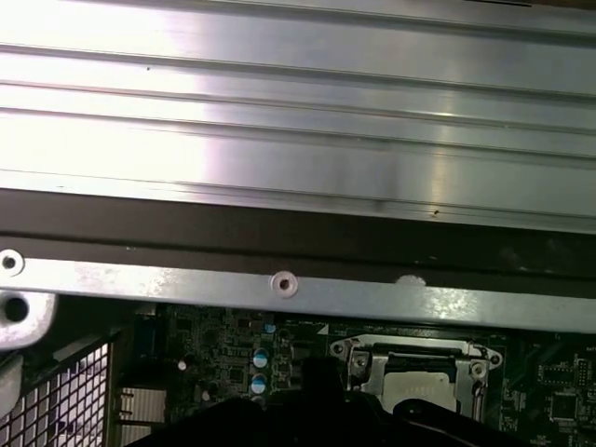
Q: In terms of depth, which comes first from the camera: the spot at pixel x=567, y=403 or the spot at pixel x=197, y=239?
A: The spot at pixel x=197, y=239.
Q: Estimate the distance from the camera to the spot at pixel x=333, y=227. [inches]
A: 2.6 inches.
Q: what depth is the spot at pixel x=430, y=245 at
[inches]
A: 2.6 inches.
